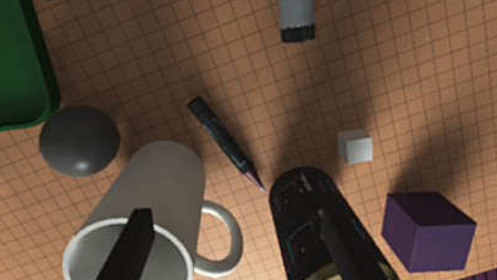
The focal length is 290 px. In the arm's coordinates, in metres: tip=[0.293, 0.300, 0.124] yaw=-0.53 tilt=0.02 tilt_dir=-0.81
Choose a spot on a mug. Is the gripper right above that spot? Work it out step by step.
Mug: pixel (176, 215)
Going straight down, the gripper lands at: (233, 132)
Gap right in the picture ~ -0.036 m
Gap up in the picture ~ -0.018 m
Picture right, in the arm's axes = (cos(yaw), sin(yaw)) = (cos(-0.53), sin(-0.53)) = (0.863, -0.506)
Picture up, in the arm's axes = (-sin(yaw), cos(yaw)) = (0.506, 0.863)
Move = gap right * picture right + gap up * picture up = -0.036 * (0.863, -0.506) + (-0.018) * (0.506, 0.863) = (-0.040, 0.003) m
Goal = tip + move = (0.293, 0.300) + (-0.040, 0.003) = (0.253, 0.303) m
Length of the move = sqrt((-0.040)**2 + 0.003**2) = 0.040 m
Lined up (within 0.02 m)? 0.040 >= 0.02, so no
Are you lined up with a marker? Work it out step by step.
Marker: pixel (224, 140)
Going straight down, the gripper lands at: (233, 132)
Gap right in the picture ~ -0.008 m
Gap up in the picture ~ -0.001 m
Picture right, in the arm's axes = (cos(yaw), sin(yaw)) = (cos(-0.53), sin(-0.53)) = (0.863, -0.506)
Picture up, in the arm's axes = (-sin(yaw), cos(yaw)) = (0.506, 0.863)
Move = gap right * picture right + gap up * picture up = -0.008 * (0.863, -0.506) + (-0.001) * (0.506, 0.863) = (-0.007, 0.003) m
Goal = tip + move = (0.293, 0.300) + (-0.007, 0.003) = (0.286, 0.303) m
Length of the move = sqrt((-0.007)**2 + 0.003**2) = 0.008 m
Lined up (within 0.02 m)? 0.008 < 0.02, so yes
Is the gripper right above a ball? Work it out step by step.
Ball: pixel (78, 141)
Going straight down, the gripper lands at: (233, 132)
Gap right in the picture ~ -0.109 m
Gap up in the picture ~ 0.017 m (measured in the arm's xy plane; from this camera angle, the point appears below the landing spot)
Picture right, in the arm's axes = (cos(yaw), sin(yaw)) = (cos(-0.53), sin(-0.53)) = (0.863, -0.506)
Picture up, in the arm's axes = (-sin(yaw), cos(yaw)) = (0.506, 0.863)
Move = gap right * picture right + gap up * picture up = -0.109 * (0.863, -0.506) + 0.017 * (0.506, 0.863) = (-0.085, 0.070) m
Goal = tip + move = (0.293, 0.300) + (-0.085, 0.070) = (0.208, 0.370) m
Length of the move = sqrt((-0.085)**2 + 0.070**2) = 0.110 m
Lined up (within 0.02 m)? 0.110 >= 0.02, so no
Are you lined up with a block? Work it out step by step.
Block: pixel (354, 146)
Going straight down, the gripper lands at: (233, 132)
Gap right in the picture ~ 0.103 m
Gap up in the picture ~ -0.008 m
Picture right, in the arm's axes = (cos(yaw), sin(yaw)) = (cos(-0.53), sin(-0.53)) = (0.863, -0.506)
Picture up, in the arm's axes = (-sin(yaw), cos(yaw)) = (0.506, 0.863)
Move = gap right * picture right + gap up * picture up = 0.103 * (0.863, -0.506) + (-0.008) * (0.506, 0.863) = (0.085, -0.059) m
Goal = tip + move = (0.293, 0.300) + (0.085, -0.059) = (0.378, 0.241) m
Length of the move = sqrt(0.085**2 + (-0.059)**2) = 0.103 m
Lined up (within 0.02 m)? 0.103 >= 0.02, so no
